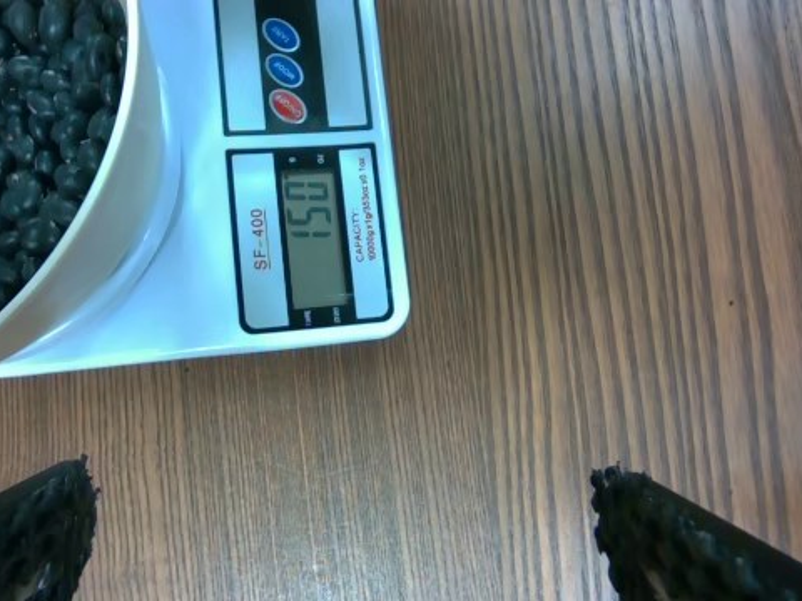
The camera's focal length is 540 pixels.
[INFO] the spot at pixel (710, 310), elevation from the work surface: 0.0 cm.
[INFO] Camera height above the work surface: 21.6 cm.
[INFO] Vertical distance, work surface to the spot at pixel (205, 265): 2.3 cm.
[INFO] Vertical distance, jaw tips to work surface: 11.9 cm.
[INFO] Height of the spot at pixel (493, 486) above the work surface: 0.0 cm.
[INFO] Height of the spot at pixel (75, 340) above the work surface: 2.4 cm.
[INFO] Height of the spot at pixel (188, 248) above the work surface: 2.3 cm.
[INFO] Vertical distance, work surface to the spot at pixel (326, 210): 1.8 cm.
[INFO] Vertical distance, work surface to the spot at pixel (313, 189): 1.8 cm.
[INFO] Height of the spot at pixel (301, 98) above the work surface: 1.9 cm.
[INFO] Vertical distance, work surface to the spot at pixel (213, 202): 2.3 cm.
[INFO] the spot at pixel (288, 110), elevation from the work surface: 1.9 cm.
